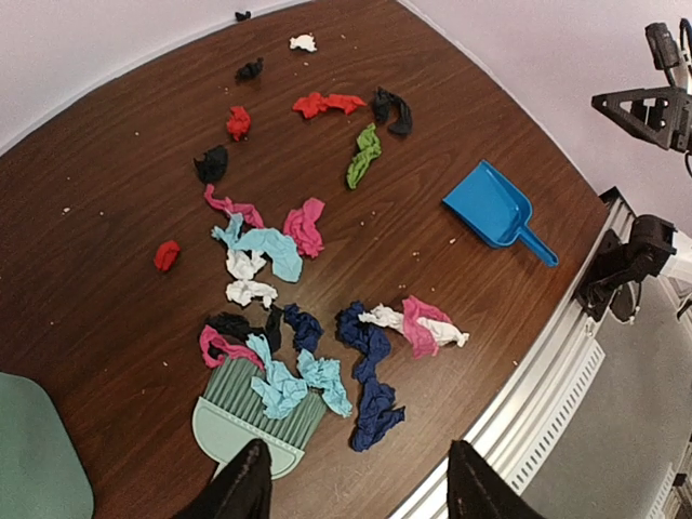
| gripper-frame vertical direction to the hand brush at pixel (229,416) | down |
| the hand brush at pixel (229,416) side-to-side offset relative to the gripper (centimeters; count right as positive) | -13 |
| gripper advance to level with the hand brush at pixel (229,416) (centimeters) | 18 |
